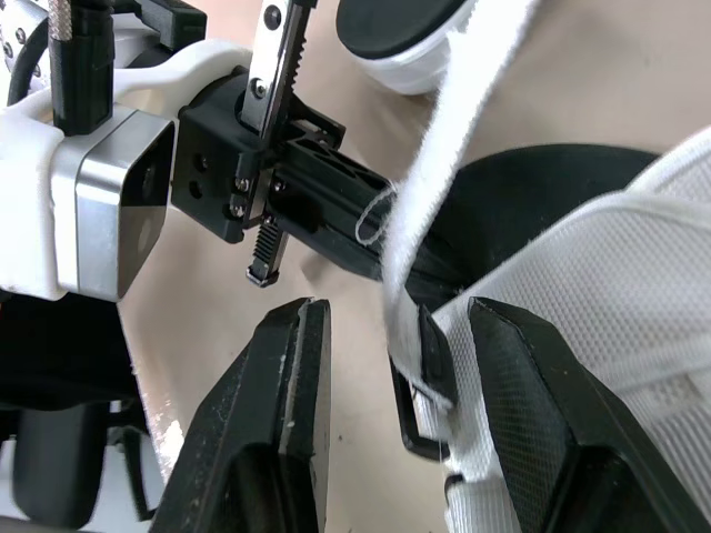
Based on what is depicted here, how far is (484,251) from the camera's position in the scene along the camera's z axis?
0.139m

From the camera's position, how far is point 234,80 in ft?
0.469

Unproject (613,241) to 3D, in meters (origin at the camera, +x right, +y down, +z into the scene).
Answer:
(0.056, -0.006, 0.095)

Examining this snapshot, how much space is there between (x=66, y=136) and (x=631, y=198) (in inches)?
4.91

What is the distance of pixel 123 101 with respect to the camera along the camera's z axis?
4.83 inches

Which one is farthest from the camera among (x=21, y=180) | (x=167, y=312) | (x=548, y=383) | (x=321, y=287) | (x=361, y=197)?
(x=167, y=312)

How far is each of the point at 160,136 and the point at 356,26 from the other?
0.103 metres

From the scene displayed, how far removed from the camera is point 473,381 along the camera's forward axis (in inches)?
3.91

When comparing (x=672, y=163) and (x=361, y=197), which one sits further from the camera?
(x=361, y=197)

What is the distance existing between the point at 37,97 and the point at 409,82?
0.124 metres

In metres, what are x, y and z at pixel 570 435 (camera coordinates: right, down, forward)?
(0.028, 0.022, 0.057)

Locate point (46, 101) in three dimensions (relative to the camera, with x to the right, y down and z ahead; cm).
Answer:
(-6.9, -3.7, 9.6)

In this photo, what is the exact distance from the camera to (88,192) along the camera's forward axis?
3.70 inches

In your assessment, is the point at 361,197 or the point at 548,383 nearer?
the point at 548,383

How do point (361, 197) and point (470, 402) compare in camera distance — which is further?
point (361, 197)

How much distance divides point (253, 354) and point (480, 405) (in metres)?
0.054

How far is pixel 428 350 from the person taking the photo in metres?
0.098

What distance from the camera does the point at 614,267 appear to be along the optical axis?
0.304 ft

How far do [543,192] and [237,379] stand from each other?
0.111m

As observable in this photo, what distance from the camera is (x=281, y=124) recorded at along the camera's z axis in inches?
5.51

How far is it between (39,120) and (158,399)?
210 mm

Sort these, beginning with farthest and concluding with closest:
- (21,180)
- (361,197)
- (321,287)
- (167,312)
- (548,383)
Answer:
1. (167,312)
2. (321,287)
3. (361,197)
4. (21,180)
5. (548,383)

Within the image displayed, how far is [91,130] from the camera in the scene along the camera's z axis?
10.0cm
